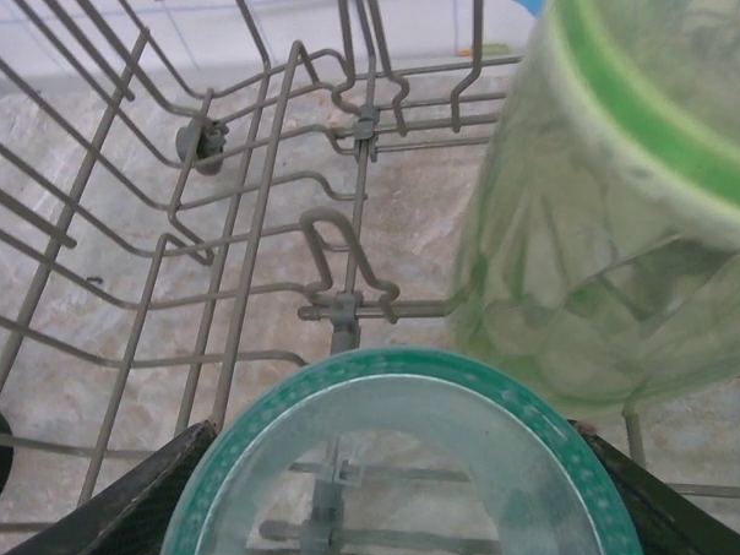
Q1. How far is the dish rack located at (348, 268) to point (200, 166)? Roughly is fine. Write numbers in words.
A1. Twelve centimetres

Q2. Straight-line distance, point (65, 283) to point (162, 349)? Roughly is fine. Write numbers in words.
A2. Ten centimetres

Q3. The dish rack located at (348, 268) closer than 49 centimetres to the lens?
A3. Yes

